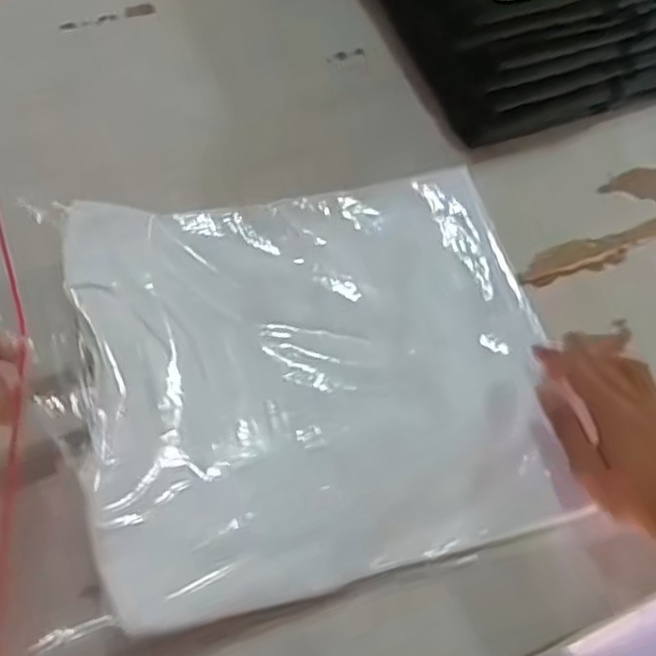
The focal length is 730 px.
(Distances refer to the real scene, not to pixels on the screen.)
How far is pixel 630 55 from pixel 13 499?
0.565 metres

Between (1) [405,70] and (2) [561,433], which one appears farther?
(1) [405,70]

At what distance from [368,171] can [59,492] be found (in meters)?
0.337

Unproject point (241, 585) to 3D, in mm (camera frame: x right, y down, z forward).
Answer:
(-50, 147, 432)

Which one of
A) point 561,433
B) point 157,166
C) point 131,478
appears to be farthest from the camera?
point 157,166

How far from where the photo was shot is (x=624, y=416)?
0.439 m

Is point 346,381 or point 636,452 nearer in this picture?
point 636,452

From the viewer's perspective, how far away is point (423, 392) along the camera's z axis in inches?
19.06

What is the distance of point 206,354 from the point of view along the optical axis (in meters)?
0.478

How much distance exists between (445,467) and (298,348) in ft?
0.399

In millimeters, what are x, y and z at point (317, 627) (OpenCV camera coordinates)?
(-7, 172, 438)

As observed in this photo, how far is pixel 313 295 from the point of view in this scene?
1.689 ft

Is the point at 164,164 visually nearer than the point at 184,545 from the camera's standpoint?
No

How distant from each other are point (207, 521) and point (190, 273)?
166 mm

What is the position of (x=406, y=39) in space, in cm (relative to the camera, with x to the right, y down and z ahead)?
(7.0, -25.8, 63.6)

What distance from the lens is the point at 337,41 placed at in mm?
638

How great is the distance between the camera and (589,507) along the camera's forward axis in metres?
0.463

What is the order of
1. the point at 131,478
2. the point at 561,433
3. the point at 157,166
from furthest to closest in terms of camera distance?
the point at 157,166
the point at 561,433
the point at 131,478

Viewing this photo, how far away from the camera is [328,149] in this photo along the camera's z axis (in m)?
0.600

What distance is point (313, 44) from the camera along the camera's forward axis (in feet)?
2.076

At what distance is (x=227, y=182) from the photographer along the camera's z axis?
585 mm

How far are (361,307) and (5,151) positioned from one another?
0.305 metres

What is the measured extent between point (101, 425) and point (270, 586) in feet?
0.445
